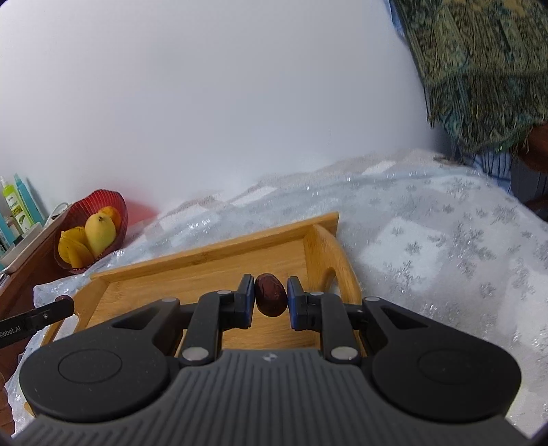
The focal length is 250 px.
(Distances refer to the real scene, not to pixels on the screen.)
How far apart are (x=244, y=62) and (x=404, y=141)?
398mm

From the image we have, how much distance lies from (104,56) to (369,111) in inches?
24.64

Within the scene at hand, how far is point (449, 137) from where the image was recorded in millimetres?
499

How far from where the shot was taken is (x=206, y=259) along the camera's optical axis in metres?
0.30

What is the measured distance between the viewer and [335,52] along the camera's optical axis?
1.407ft

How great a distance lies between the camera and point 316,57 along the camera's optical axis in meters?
0.44

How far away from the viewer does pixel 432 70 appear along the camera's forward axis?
368 millimetres

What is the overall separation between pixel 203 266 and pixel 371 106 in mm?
463

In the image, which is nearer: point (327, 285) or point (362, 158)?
point (327, 285)

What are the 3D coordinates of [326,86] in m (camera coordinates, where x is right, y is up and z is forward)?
(0.113, 0.274, 0.469)

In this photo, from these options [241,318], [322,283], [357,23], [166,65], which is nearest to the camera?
[241,318]

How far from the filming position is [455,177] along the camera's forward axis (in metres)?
0.30

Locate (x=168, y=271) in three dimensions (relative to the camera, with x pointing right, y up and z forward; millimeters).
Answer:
(-134, -67, 308)

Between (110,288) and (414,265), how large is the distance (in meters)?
0.39

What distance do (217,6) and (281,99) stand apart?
0.25 meters

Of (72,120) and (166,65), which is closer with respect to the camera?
(166,65)

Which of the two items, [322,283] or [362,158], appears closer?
[322,283]

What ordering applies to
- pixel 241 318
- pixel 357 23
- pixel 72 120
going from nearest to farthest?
pixel 241 318 → pixel 357 23 → pixel 72 120

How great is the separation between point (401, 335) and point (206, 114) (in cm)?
54.1

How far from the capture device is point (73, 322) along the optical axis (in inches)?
10.18

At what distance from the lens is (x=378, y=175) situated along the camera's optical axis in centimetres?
37.9

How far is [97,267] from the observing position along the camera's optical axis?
0.37 metres

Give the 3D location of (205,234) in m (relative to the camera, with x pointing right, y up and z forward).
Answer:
(-0.104, -0.023, 0.392)
